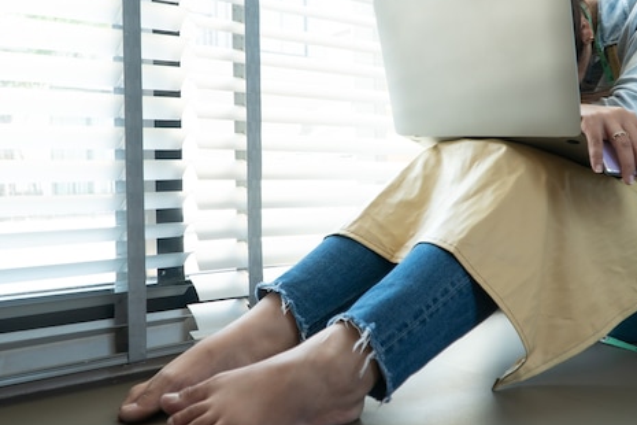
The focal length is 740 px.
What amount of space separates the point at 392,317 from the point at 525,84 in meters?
0.36

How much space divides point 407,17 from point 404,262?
38cm

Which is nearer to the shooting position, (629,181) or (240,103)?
(629,181)

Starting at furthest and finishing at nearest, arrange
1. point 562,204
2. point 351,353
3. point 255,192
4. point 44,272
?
point 255,192, point 44,272, point 562,204, point 351,353

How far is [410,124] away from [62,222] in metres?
0.62

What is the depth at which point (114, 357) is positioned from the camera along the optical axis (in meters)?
1.24

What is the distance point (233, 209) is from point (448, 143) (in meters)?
0.51

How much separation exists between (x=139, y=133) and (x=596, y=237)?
75 centimetres

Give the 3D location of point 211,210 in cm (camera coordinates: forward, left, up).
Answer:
(149, 21, 0)

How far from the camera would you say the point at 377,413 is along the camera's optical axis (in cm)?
96

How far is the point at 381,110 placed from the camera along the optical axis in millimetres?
1870

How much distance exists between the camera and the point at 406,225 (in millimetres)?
1101

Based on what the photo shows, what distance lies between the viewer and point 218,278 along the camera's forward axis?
1.45 metres

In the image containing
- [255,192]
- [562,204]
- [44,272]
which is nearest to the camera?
[562,204]

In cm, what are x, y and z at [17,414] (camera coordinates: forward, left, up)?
(102, 41, -27)

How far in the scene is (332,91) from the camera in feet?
5.38

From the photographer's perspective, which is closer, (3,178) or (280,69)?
(3,178)

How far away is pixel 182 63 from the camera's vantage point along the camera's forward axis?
142 cm

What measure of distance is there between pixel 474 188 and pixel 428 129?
0.19m

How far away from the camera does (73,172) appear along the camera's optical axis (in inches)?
48.8

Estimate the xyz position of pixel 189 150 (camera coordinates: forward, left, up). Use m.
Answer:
(1.45, 0.25, 0.12)

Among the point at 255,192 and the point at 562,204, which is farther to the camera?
the point at 255,192

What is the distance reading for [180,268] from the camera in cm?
145
